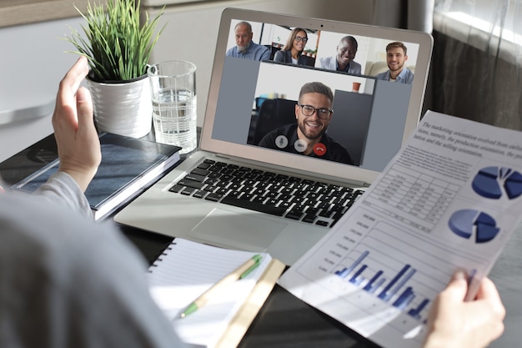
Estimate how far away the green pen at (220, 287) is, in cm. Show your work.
Edges: (175, 319), (261, 257)
Real size across the line of sight ≈ 14.8 cm
Size in the image = sqrt((261 - 175)^2 + (319 - 257)^2) = 106 px
Focal length ≈ 620 px
Depth = focal length * real size / size in the image = 620 * 14.8 / 106 = 86.6 cm
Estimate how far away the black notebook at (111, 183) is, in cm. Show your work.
Edges: (16, 187), (180, 148)
Real size across the line of sight ≈ 33.3 cm
Size in the image = sqrt((180 - 16)^2 + (187 - 148)^2) = 169 px
Depth = focal length * real size / size in the image = 620 * 33.3 / 169 = 122.2 cm
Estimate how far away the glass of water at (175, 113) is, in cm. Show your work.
Edges: (180, 60), (181, 154)
Real size across the line of sight ≈ 21.0 cm
Size in the image = sqrt((181 - 180)^2 + (154 - 60)^2) = 94 px
Depth = focal length * real size / size in the image = 620 * 21.0 / 94 = 138.5 cm
